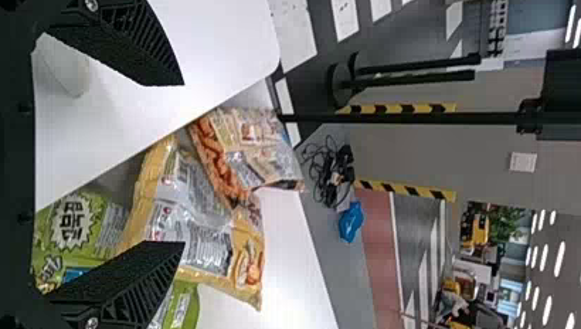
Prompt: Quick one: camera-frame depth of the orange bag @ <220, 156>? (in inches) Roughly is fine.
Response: 18 in

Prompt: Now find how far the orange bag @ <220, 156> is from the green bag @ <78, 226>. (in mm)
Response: 188 mm

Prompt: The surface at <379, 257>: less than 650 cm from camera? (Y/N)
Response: Y

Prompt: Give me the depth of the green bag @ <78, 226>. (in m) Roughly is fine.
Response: 0.32 m

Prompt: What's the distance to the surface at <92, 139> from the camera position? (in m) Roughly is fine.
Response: 0.30 m

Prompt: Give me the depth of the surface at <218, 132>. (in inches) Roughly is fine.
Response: 18 in

